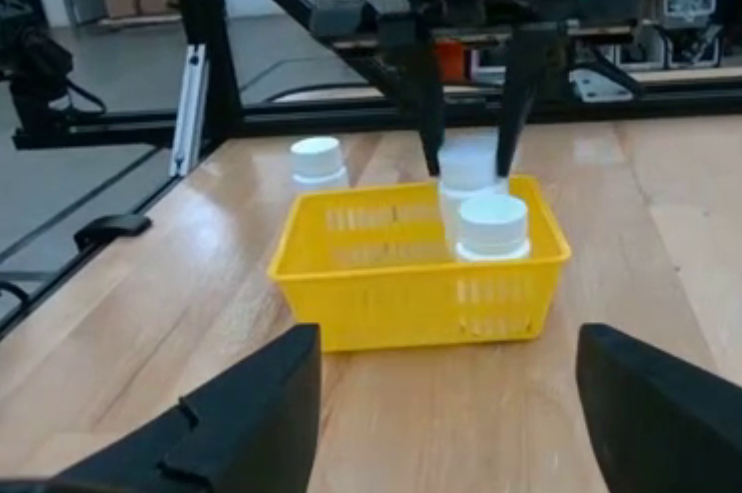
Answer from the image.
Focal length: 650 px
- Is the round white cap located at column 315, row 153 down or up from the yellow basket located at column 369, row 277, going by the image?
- up
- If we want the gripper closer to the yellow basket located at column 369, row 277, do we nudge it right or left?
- left
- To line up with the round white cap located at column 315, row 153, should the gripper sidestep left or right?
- left
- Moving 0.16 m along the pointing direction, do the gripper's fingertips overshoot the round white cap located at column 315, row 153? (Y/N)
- N
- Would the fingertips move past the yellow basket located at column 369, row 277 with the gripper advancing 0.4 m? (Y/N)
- Y
